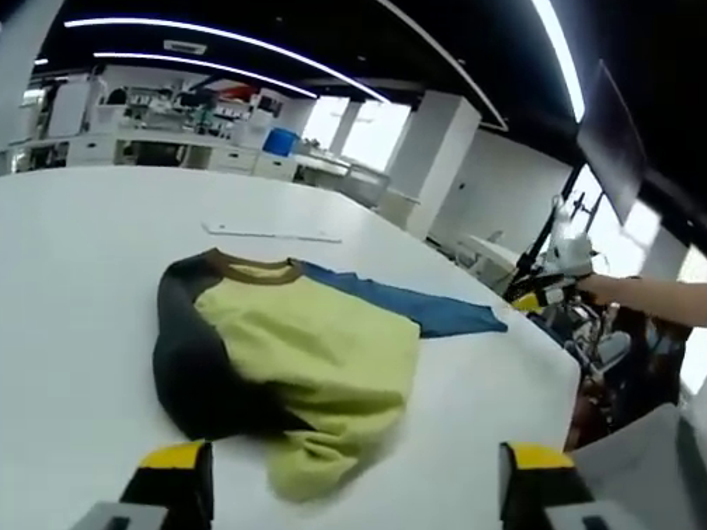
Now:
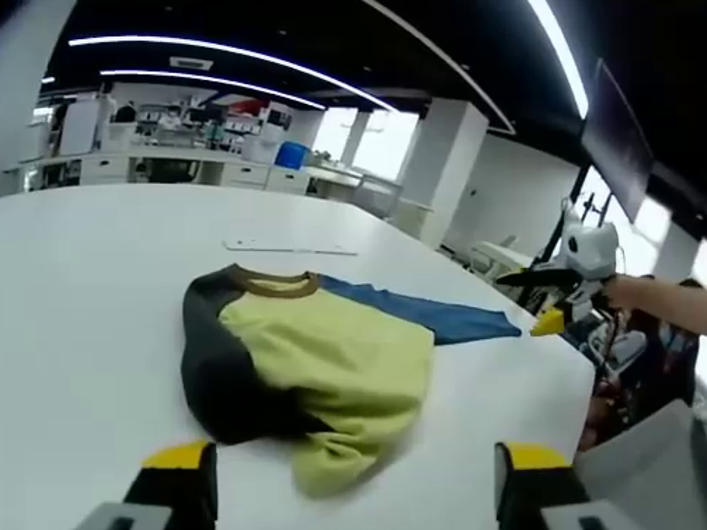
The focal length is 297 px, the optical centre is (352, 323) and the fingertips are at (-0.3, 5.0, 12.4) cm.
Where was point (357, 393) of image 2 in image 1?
[337, 388]
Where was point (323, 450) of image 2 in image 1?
[301, 451]
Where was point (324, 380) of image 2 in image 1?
[303, 374]
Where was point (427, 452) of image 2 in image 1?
[412, 453]
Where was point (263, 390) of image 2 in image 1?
[237, 384]
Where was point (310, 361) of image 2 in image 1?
[288, 352]
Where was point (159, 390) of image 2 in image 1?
[129, 382]
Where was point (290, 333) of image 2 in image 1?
[267, 323]
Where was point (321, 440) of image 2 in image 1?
[300, 440]
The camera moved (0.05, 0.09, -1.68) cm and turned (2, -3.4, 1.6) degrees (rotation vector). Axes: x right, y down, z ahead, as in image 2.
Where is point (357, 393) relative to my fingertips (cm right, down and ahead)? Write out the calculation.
In image 1: (337, 388)
Lens distortion: small
Corrected for the turn = (337, 388) rotated by (-2, 3.4, -1.6) degrees = (357, 399)
Parallax in y = 399 − 393 = 6 px, too small to triangulate
Depth by eye ≈ 21.4 cm
Right of the camera ≈ 0.3 cm
Down from the camera ≈ 5.2 cm
Offset = (right, down, depth) − fingertips = (0.3, 5.2, 21.4) − (-0.3, 5.0, 12.4) = (0.6, 0.2, 9.0) cm
Would the fingertips close on that exact spot? no
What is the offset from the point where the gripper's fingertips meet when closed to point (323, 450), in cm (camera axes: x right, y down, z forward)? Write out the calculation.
In image 1: (301, 451)
Lens distortion: small
Corrected for the turn = (301, 451) rotated by (-2, 3.4, -1.6) degrees = (322, 464)
Parallax in y = 464 − 450 = 14 px
Pixels from centre = 464 − 323 = 141 px
Depth = (focal length × move down − pixels from centre × move ahead) ÷ parallax = (297 × 0.09 − 141 × (-1.68)) ÷ 14 = (26.73 − (-236.88)) ÷ 14 = 263.61 ÷ 14 = 18.8 cm
Right of the camera ≈ -2.0 cm
Down from the camera ≈ 8.7 cm
Offset = (right, down, depth) − fingertips = (-2.0, 8.7, 18.8) − (-0.3, 5.0, 12.4) = (-1.7, 3.7, 6.4) cm
Would the fingertips close on that exact spot? no
